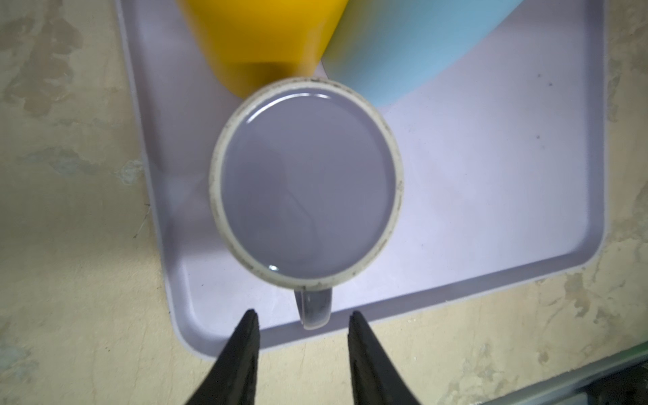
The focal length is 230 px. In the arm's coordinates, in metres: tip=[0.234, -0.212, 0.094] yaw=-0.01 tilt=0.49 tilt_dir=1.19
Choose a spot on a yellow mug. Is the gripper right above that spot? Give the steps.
Yellow mug: pixel (262, 39)
Going straight down, the gripper lands at: (305, 314)
Error right in the image ≈ -0.019 m
Error up in the image ≈ 0.107 m
Image right, in the arm's axes = (cos(yaw), sin(yaw)) = (cos(-0.01), sin(-0.01)) = (1.000, -0.010)
Image up, in the arm's axes = (-sin(yaw), cos(yaw)) = (0.010, 1.000)
Move = error right * image right + error up * image up = -0.019 * (1.000, -0.010) + 0.107 * (0.010, 1.000) = (-0.018, 0.107) m
Goal = tip + move = (0.234, -0.212) + (-0.018, 0.107) = (0.216, -0.105) m
Distance to move = sqrt((-0.018)^2 + 0.107^2) = 0.109 m
Lined up (within 0.02 m)? 0.109 >= 0.02, so no
